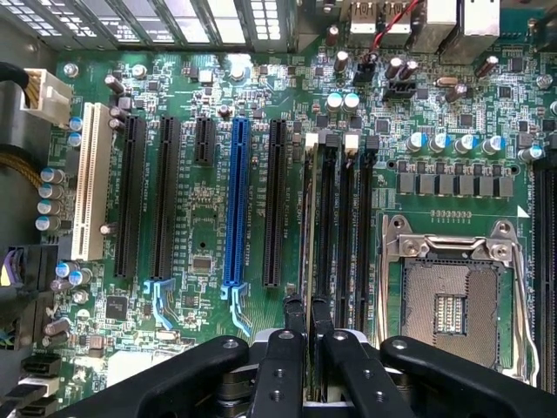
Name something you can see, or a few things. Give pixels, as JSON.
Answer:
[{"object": "ram", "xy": [312, 218]}]

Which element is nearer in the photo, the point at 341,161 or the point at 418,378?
the point at 418,378

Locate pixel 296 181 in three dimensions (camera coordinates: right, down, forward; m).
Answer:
(0.010, -0.017, 0.191)

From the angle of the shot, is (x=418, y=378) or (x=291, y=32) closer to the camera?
(x=418, y=378)

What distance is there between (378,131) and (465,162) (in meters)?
0.050

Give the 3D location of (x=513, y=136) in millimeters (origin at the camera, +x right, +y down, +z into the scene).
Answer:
(129, -42, 186)

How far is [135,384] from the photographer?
0.267 ft

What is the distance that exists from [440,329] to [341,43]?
166 mm

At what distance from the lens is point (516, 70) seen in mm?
188

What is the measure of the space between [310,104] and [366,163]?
0.047 metres

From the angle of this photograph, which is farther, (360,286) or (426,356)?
(360,286)

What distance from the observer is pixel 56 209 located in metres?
0.193

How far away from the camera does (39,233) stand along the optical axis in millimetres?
198

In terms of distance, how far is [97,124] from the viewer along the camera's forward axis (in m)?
0.184

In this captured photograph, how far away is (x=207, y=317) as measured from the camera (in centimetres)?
18.9

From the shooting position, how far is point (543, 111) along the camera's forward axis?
18.6cm

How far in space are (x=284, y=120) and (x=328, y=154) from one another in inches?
1.22

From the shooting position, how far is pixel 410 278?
7.17 inches
